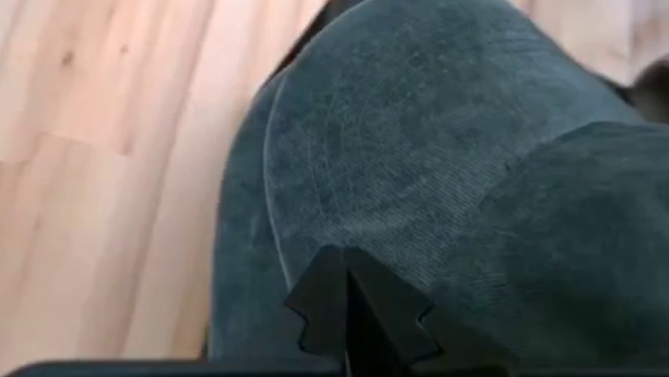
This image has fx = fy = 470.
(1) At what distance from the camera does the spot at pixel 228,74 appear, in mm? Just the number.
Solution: 284
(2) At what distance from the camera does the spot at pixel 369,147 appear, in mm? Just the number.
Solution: 125
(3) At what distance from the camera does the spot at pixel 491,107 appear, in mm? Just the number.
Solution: 126
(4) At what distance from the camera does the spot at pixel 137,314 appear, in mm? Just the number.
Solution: 239
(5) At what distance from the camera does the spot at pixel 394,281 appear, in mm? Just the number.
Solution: 85
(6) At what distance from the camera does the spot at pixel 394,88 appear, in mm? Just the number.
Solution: 131
